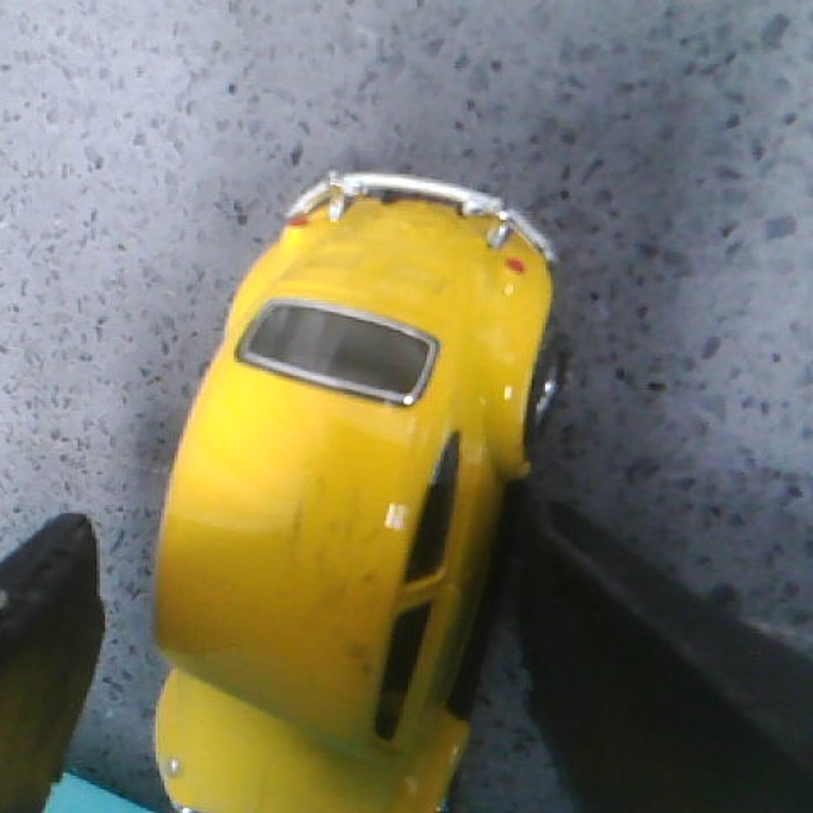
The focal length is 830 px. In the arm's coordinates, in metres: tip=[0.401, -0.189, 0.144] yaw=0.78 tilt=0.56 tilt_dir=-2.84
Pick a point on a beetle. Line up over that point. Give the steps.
Beetle: pixel (339, 508)
Going straight down, the gripper lands at: (301, 609)
Error right in the image ≈ 0.011 m
Error up in the image ≈ 0.018 m
Image right, in the arm's axes = (cos(yaw), sin(yaw)) = (cos(0.78), sin(0.78)) = (0.711, 0.703)
Image up, in the arm's axes = (-sin(yaw), cos(yaw)) = (-0.703, 0.711)
Move = error right × image right + error up × image up = 0.011 × (0.711, 0.703) + 0.018 × (-0.703, 0.711) = (-0.005, 0.021) m
New position = tip + move = (0.401, -0.189) + (-0.005, 0.021) = (0.396, -0.168) m
Length of the move = √((-0.005)² + 0.021²) = 0.022 m
Lined up before moving (within 0.02 m)? 0.022 ≥ 0.02, so no
